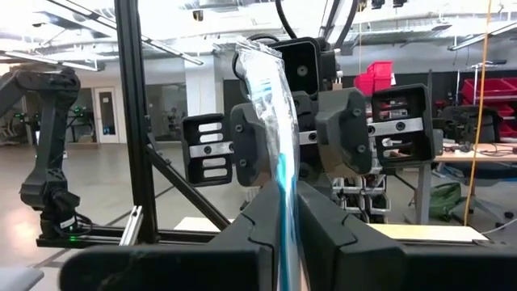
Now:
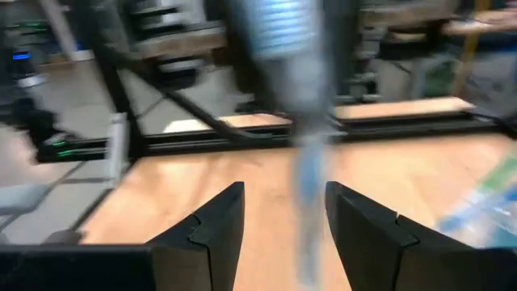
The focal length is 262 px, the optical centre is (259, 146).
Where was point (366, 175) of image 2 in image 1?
out of view
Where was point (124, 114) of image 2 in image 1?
[141, 207]
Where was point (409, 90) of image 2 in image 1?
[416, 209]
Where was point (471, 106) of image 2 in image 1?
[485, 238]
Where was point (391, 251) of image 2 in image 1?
on the gripper
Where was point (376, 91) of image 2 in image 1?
[384, 206]
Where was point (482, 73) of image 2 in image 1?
[490, 198]
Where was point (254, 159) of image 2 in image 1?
hidden
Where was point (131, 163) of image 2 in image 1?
hidden
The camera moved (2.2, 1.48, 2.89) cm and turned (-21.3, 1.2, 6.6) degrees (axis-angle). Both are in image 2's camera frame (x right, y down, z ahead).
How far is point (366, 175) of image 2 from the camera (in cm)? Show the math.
Match in image 1: out of view, so can't triangulate
Depth ≈ 42.4 cm
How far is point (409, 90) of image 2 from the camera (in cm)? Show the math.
Match in image 1: (416, 209)
Lens distortion: small
Corrected for the turn = (416, 209) rotated by (21.3, -1.2, -6.6) degrees = (408, 92)
Disparity in y = 92 - 90 = 2 px, too small to triangulate
Depth ≈ 234.3 cm
